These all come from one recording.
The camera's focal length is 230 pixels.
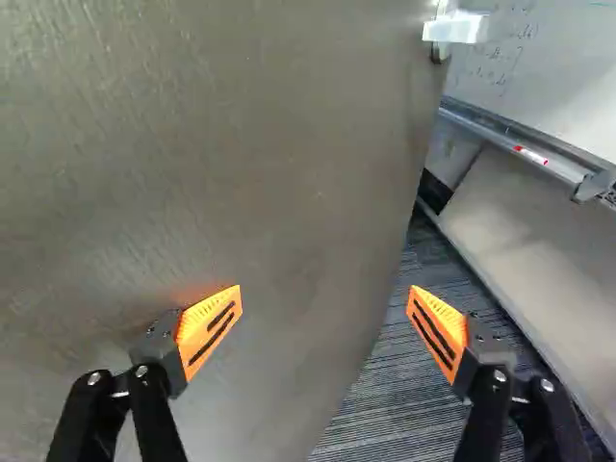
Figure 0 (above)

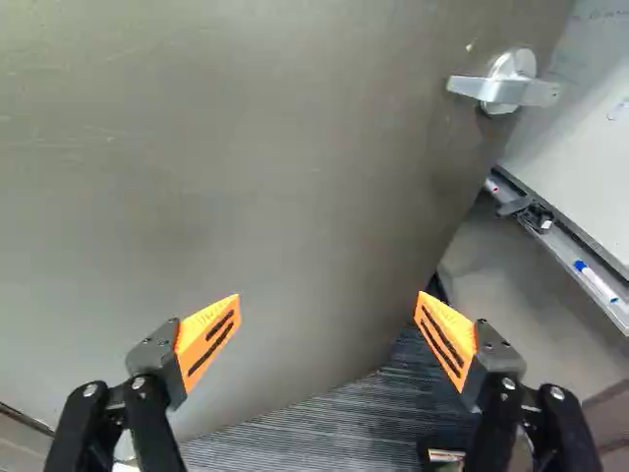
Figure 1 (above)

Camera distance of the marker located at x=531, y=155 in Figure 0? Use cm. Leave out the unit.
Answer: 70.4
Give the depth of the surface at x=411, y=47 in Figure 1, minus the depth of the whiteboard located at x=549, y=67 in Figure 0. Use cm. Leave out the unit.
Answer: -38.5
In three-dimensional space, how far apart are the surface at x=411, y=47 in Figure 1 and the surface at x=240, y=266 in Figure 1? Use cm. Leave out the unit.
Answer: 37.5
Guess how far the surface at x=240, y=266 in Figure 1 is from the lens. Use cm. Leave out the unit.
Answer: 38.8
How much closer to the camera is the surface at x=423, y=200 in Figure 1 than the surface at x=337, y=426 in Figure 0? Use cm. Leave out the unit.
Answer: 33.9
